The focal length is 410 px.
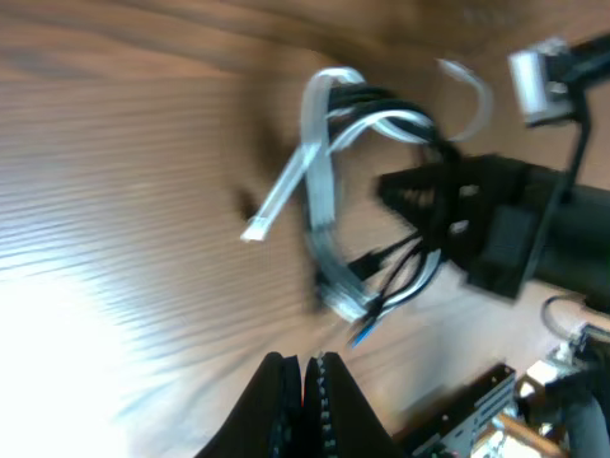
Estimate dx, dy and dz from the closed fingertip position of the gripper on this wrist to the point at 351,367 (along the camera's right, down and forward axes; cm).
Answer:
(4.3, 9.0, 27.5)

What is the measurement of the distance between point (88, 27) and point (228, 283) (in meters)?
0.157

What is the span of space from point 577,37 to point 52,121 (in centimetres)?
52.2

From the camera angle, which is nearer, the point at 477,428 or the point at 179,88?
the point at 179,88

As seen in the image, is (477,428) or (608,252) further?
(477,428)

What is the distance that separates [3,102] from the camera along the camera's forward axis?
0.563 ft

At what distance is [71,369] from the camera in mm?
220

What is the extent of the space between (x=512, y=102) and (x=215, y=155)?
32.3 centimetres

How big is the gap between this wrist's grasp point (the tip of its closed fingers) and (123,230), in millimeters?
157

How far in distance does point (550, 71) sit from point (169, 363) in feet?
0.874

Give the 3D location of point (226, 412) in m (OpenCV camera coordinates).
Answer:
(-0.056, 0.132, 0.296)

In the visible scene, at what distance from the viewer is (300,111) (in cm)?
26.2

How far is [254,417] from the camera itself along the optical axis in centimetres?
6.4

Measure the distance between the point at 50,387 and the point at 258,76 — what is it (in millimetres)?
204

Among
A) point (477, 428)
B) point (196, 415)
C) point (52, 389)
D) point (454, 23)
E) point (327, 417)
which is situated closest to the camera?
point (327, 417)

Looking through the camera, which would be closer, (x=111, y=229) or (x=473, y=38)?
(x=111, y=229)

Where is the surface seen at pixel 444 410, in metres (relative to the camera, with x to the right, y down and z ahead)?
(0.170, 0.221, 0.501)

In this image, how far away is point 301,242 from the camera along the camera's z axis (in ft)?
0.964

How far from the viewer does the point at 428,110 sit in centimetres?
33.6

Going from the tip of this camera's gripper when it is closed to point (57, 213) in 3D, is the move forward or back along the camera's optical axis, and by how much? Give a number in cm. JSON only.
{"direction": "forward", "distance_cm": 10.0}

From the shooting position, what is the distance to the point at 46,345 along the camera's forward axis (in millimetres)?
209

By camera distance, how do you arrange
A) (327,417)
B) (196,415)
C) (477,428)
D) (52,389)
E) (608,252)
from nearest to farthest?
(327,417) → (608,252) → (52,389) → (196,415) → (477,428)

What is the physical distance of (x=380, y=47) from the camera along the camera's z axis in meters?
0.287

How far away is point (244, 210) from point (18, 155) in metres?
0.120

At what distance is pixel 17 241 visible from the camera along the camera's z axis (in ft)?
0.619

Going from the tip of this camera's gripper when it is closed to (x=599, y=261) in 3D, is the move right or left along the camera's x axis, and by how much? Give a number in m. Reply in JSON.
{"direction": "right", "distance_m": 0.141}

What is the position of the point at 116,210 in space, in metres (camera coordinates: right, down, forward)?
(-0.097, -0.009, 0.211)
